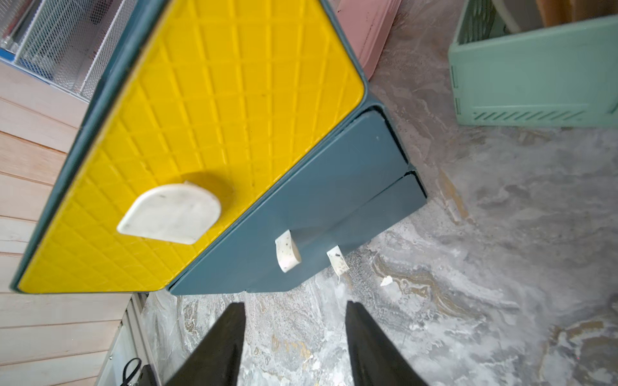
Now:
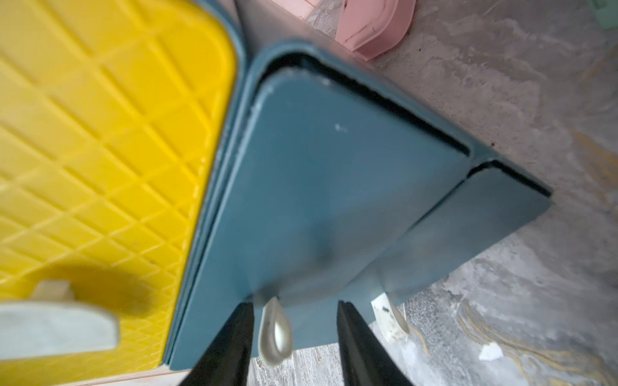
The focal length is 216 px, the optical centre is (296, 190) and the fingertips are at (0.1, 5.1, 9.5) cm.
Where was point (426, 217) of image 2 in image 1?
[380, 195]
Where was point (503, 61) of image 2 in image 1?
[417, 122]
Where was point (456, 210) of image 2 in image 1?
[392, 194]
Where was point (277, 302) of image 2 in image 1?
[289, 233]
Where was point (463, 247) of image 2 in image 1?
[383, 221]
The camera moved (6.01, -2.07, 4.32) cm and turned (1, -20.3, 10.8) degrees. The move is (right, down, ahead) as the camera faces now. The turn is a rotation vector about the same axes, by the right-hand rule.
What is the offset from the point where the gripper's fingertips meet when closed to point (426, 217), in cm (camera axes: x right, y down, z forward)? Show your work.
In image 1: (380, 195)
Lens distortion: small
With the camera's turn undone = (380, 195) rotated by (-1, 20.3, -10.8) degrees = (487, 172)
Disparity in x = 487 - 426 = 61 px
Pixels from centre = 487 - 296 = 191 px
Depth = (focal length * move right - pixels from centre * move ahead) / disparity = (216 * 6.01 - 191 * 4.32) / 61 = (1298.16 - 825.12) / 61 = 473.04 / 61 = 7.8 cm
Right of the camera = (x - centre x) * depth / focal length = (426 - 296) * 7.8 / 216 = 4.7 cm
Down from the camera = (y - centre y) * depth / focal length = (217 - 190) * 7.8 / 216 = 1.0 cm
From the fingertips = (right, down, depth) - fingertips = (4.7, 1.0, 7.8) - (0.1, 5.1, 9.5) = (4.6, -4.1, -1.7) cm
Would the fingertips close on that exact spot? no
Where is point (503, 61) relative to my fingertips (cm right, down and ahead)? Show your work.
In image 1: (417, 122)
Lens distortion: small, but non-square pixels can throw off triangulation
Depth by eye ~ 13.1 cm
Right of the camera ~ 12.6 cm
Down from the camera ~ -7.3 cm
From the fingertips = (right, down, depth) - fingertips = (12.6, -7.3, 13.1) - (0.1, 5.1, 9.5) = (12.5, -12.4, 3.6) cm
Would the fingertips close on that exact spot? no
